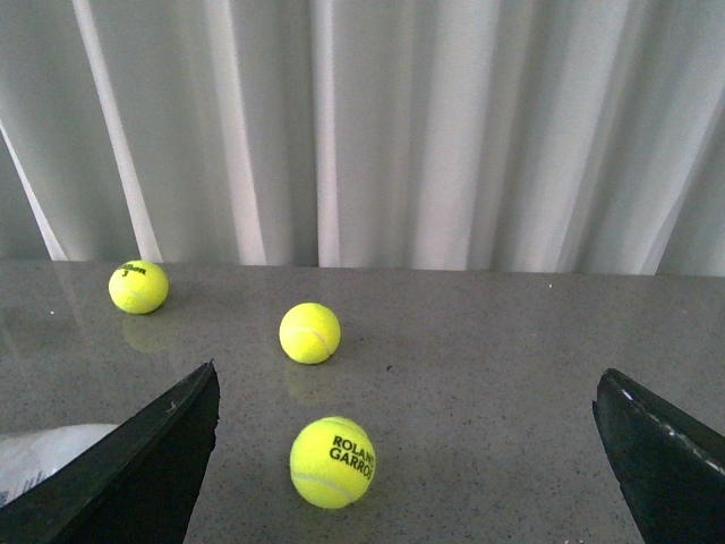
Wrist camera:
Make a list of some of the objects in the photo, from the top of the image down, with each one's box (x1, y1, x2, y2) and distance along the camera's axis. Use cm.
yellow tennis ball: [109, 260, 169, 314]; 55.1 cm
yellow tennis ball: [279, 303, 341, 364]; 48.0 cm
yellow tennis ball: [290, 417, 376, 509]; 33.0 cm
white plastic bag: [0, 424, 118, 508]; 32.1 cm

